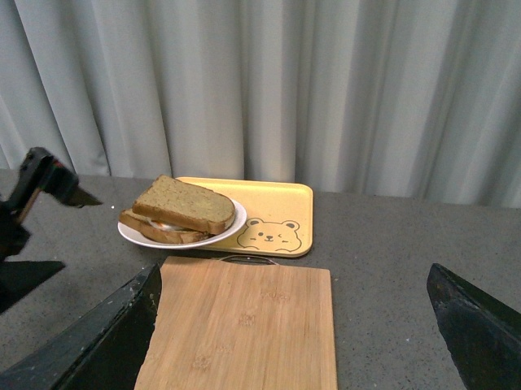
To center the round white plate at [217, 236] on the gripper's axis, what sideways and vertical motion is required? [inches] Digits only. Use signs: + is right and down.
(-2.8, 8.5)
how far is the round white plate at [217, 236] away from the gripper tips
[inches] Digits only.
15.0
